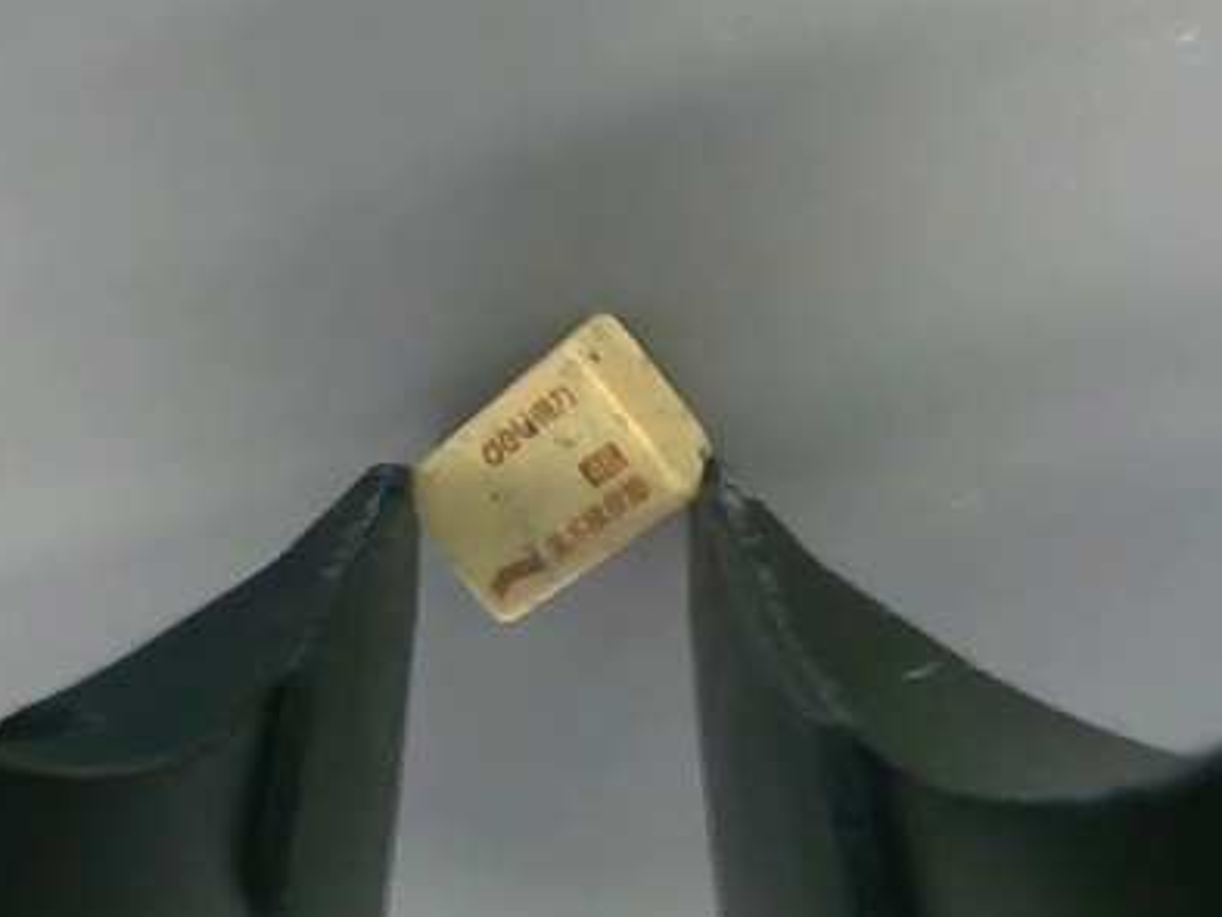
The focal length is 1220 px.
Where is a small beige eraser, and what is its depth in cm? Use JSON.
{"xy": [586, 449], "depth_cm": 13.6}
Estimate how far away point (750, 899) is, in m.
0.097
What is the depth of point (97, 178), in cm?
14.6
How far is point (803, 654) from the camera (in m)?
0.088
